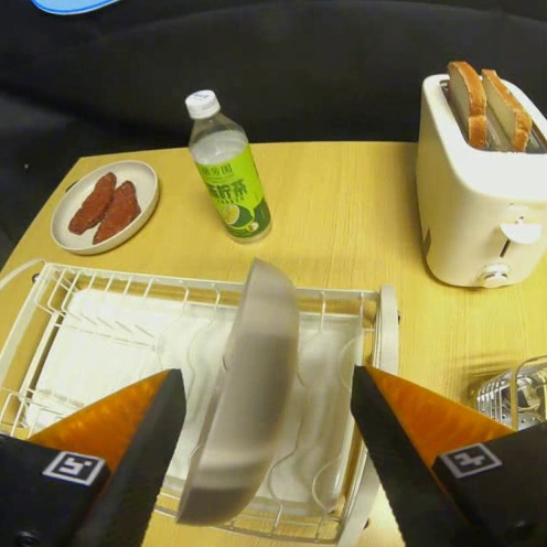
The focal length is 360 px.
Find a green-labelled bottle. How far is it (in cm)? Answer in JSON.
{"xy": [228, 170], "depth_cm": 34.9}
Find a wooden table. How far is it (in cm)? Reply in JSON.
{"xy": [347, 208], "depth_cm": 45.5}
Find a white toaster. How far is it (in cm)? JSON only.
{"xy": [491, 193], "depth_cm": 23.2}
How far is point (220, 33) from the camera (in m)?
0.46
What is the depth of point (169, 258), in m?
0.45
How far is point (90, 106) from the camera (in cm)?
60.8
